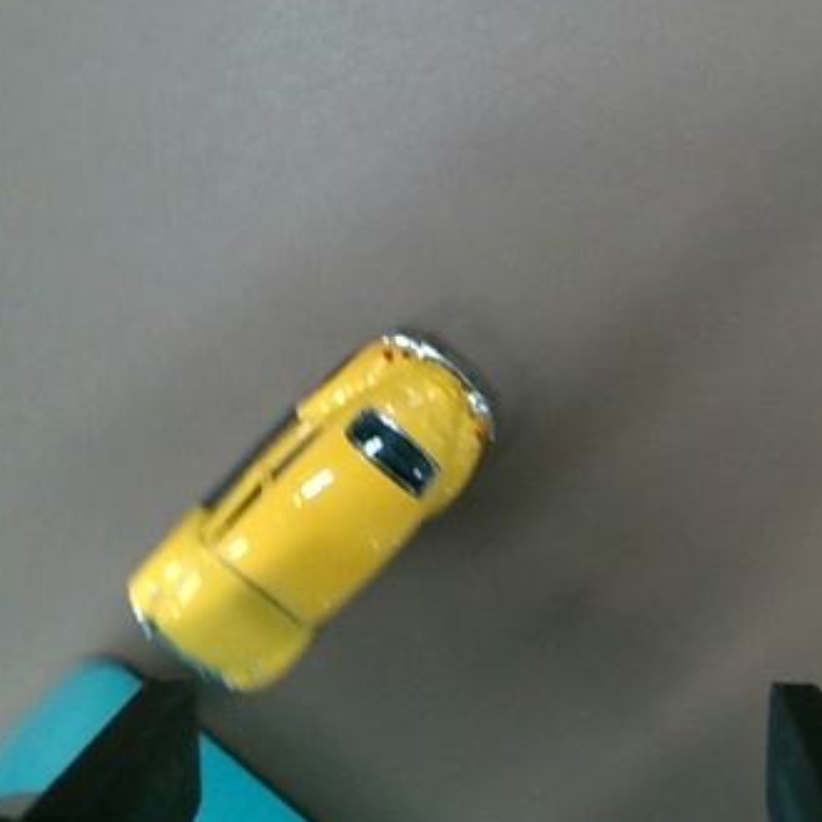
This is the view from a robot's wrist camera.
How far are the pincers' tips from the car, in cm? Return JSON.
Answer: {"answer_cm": 8.7}
